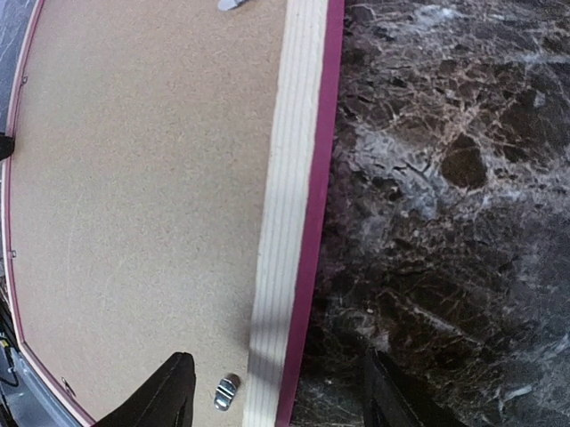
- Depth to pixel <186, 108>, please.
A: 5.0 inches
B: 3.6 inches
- A
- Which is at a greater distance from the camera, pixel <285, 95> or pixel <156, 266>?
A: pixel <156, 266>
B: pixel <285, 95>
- A
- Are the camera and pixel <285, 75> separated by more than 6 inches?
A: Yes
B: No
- B
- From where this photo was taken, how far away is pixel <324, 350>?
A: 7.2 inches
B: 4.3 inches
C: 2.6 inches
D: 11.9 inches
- B
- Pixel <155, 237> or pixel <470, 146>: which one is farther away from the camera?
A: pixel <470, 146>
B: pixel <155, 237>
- B
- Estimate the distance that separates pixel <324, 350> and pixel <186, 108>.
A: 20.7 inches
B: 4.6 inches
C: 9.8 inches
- B
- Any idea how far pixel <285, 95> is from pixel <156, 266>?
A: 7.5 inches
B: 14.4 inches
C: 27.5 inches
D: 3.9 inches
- D
